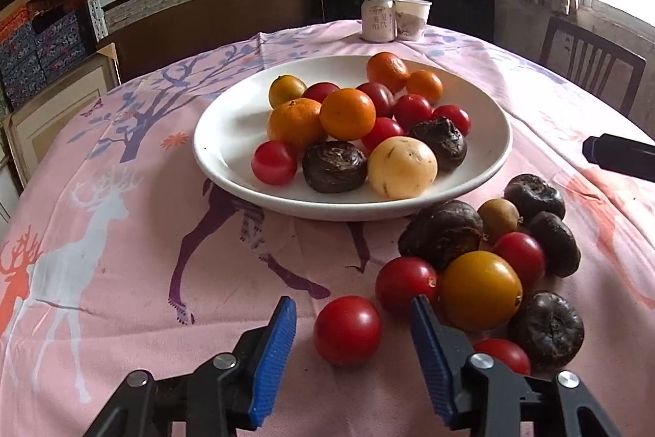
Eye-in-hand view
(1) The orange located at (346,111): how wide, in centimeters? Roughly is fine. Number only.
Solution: 4
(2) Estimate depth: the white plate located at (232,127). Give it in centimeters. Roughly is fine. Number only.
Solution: 24
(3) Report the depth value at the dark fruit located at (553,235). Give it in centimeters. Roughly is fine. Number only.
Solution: 14
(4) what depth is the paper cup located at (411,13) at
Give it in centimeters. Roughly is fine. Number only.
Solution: 46
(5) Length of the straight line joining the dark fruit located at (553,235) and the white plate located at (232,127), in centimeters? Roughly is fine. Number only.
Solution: 26
